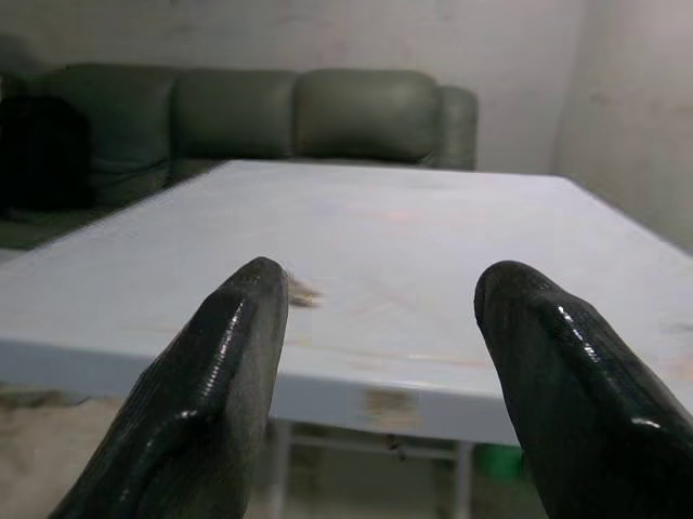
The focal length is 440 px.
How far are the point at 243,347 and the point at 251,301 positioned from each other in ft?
0.036

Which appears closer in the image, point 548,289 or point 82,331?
point 548,289

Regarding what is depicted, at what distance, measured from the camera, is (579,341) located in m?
0.066

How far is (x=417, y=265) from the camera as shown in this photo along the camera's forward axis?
1.517 feet

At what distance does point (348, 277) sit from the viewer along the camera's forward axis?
1.399ft

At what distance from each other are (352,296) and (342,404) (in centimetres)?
12.3

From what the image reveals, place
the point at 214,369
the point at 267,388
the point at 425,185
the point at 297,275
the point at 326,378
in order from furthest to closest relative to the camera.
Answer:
the point at 425,185 > the point at 297,275 > the point at 326,378 > the point at 267,388 > the point at 214,369

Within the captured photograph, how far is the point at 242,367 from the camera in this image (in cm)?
6.5

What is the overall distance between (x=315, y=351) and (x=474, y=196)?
607mm

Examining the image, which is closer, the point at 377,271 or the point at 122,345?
the point at 122,345

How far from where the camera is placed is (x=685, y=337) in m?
0.339

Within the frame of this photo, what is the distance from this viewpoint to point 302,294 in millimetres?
385

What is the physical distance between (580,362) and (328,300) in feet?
1.054

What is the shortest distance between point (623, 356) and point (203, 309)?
0.065m

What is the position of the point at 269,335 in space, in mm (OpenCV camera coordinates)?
(-15, 15, 83)

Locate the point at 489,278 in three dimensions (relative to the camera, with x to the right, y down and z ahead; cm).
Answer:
(3.3, 0.5, 10.0)

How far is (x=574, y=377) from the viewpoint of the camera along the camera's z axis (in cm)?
6.3

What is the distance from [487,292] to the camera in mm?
99

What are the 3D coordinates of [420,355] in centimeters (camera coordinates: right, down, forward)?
(5.1, 7.0, 30.2)

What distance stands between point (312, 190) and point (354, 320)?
19.99 inches

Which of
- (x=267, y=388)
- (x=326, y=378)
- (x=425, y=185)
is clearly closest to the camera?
(x=267, y=388)

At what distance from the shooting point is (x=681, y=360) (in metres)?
0.307

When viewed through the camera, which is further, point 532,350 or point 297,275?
point 297,275
